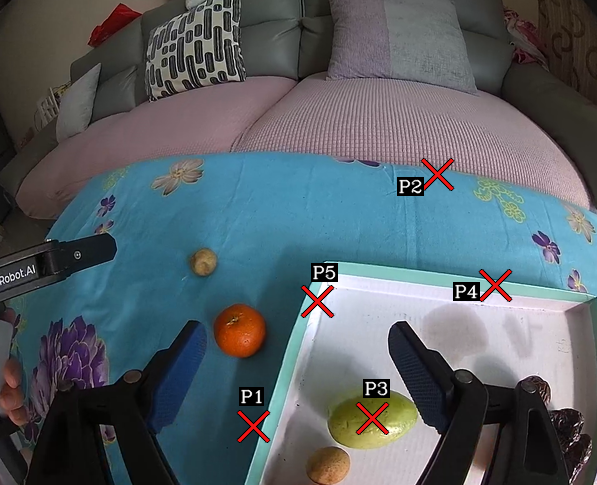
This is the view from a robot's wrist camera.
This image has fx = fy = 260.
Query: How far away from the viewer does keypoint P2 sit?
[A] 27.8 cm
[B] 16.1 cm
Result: A
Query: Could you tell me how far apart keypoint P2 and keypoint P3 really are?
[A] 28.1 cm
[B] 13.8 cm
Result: A
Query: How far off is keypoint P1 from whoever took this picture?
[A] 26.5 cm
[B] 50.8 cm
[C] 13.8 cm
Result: C
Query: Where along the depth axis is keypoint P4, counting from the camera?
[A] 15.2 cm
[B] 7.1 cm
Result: A
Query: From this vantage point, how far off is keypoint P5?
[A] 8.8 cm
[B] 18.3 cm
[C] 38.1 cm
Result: B
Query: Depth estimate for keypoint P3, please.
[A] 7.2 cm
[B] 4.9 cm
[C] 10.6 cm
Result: C
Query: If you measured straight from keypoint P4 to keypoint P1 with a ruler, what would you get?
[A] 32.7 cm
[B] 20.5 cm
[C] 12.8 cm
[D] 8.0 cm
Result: B
